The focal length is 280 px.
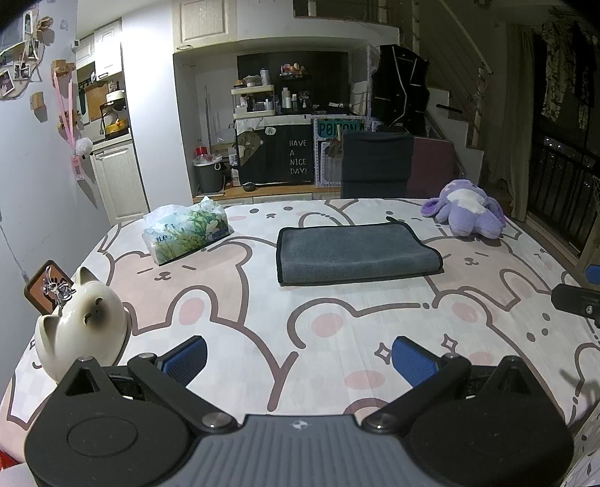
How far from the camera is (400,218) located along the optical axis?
0.650m

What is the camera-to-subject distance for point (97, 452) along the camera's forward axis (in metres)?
0.039

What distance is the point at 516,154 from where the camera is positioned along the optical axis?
2.090 meters

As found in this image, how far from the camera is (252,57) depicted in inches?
71.32

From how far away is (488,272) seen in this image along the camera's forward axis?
466 millimetres

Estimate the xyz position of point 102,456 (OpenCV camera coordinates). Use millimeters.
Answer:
(-41, 38, 38)

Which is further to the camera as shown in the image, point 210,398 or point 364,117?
point 364,117

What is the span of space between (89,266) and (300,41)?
2.062 m

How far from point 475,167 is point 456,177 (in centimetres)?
23.9

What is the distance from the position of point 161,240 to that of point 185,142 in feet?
5.952

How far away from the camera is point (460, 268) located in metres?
0.480

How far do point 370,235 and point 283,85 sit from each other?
1873mm

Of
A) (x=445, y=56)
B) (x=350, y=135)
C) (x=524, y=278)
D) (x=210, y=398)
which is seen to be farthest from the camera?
(x=445, y=56)

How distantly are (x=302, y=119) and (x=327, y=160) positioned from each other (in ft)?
1.257

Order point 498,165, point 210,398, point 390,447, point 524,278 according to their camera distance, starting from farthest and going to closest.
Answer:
point 498,165 → point 524,278 → point 210,398 → point 390,447

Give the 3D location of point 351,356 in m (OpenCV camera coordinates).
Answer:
(0.067, 0.106, 0.341)

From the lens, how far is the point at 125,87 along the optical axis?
148.1 centimetres

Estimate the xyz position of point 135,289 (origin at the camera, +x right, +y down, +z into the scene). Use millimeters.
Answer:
(-305, 31, 459)

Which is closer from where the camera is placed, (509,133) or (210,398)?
(210,398)

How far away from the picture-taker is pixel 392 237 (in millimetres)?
554

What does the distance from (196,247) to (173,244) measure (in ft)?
0.182

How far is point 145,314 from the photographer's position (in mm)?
407

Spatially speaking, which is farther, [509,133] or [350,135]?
[509,133]
